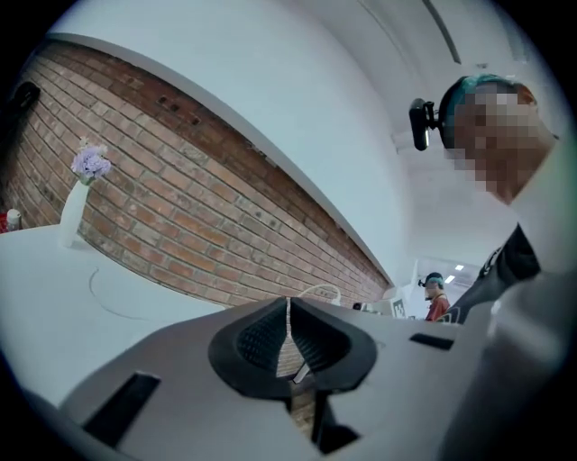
The estimated depth of the surface at (323, 269) from the camera is 92.7 cm.
The distance between the camera and the surface at (334, 333) comes out to 6.1 cm.
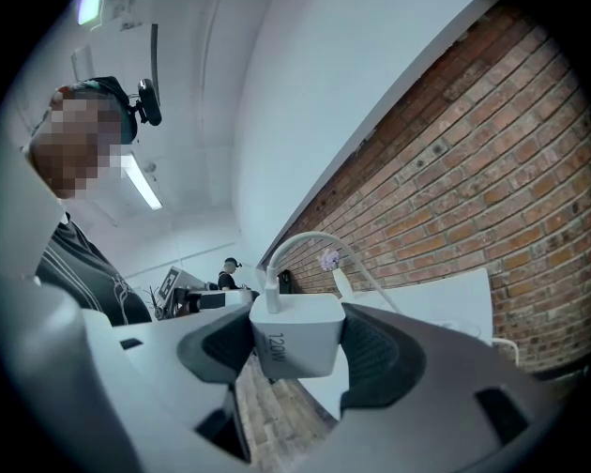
The estimated depth of the surface at (209, 132) from the camera is 157.0 cm.
The distance between the camera and the surface at (334, 292) comes out to 112.5 cm.
